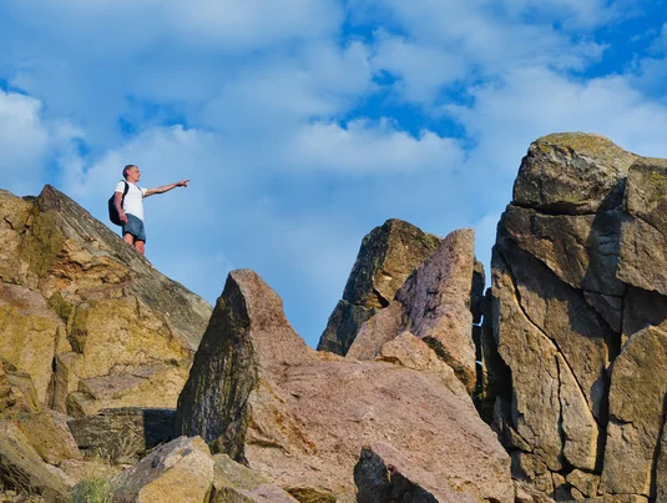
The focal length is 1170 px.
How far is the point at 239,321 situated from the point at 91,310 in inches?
281

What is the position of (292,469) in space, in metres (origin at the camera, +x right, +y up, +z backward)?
(-0.50, -2.64, -14.22)

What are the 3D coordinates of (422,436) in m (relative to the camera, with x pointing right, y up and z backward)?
(1.15, -2.40, -15.26)

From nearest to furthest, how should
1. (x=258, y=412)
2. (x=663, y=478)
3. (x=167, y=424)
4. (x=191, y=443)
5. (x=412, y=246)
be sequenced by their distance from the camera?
(x=191, y=443) → (x=258, y=412) → (x=167, y=424) → (x=663, y=478) → (x=412, y=246)

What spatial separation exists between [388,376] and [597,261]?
7.61m

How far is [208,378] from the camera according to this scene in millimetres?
15701

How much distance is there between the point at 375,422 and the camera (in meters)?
15.1

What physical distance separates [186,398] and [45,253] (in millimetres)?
8028

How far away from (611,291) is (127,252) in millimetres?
9924

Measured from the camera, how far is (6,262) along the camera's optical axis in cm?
2280

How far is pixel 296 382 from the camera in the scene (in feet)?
51.3

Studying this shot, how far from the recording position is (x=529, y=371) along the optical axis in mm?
22882

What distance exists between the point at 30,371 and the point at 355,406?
24.7ft

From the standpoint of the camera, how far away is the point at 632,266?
2159 centimetres

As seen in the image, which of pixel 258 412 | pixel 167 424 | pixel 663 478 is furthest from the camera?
pixel 663 478

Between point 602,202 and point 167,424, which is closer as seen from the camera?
point 167,424

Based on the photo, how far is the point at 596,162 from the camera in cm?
2270

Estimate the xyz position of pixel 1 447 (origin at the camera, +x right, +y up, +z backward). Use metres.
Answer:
(-3.06, -1.81, -10.83)

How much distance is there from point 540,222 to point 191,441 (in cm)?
1269

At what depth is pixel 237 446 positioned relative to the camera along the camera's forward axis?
47.2 ft

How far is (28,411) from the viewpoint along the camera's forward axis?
15.4 meters

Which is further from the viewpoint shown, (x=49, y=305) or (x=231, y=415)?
(x=49, y=305)

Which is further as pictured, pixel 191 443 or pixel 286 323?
pixel 286 323
